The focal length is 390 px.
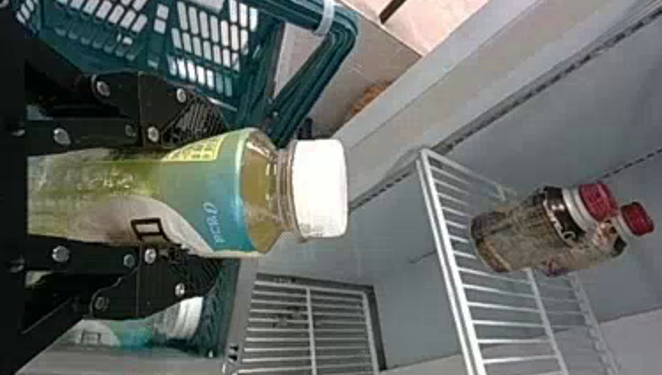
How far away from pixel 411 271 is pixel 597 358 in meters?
0.368

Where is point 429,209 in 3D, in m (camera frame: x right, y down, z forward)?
(0.102, 0.023, 0.393)

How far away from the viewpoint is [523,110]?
0.398 meters

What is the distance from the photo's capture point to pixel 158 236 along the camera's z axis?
149 millimetres

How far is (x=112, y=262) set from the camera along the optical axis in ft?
0.411

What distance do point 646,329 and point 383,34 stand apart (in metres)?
0.994

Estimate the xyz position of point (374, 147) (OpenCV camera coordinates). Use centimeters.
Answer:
(4.9, -4.5, 43.2)

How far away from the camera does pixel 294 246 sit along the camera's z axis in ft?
2.115

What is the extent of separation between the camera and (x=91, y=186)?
153 mm

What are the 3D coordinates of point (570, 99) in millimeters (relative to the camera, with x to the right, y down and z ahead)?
(252, -92, 391)

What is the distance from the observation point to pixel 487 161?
48.1 cm

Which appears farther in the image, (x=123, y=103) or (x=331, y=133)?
(x=331, y=133)

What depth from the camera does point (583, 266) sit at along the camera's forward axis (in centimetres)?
44.5

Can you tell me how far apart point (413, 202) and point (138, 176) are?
1.474ft

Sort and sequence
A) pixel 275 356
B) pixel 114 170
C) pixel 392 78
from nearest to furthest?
pixel 114 170, pixel 275 356, pixel 392 78

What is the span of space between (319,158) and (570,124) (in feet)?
1.327

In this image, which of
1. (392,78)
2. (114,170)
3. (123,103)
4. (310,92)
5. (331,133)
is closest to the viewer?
(123,103)

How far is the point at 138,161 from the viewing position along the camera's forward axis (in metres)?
0.151

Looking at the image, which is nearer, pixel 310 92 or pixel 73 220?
pixel 73 220

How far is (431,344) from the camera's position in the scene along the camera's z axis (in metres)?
0.744

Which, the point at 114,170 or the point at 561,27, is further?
the point at 561,27

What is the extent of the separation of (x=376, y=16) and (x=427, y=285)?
32.59 inches

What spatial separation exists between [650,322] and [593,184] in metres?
0.299
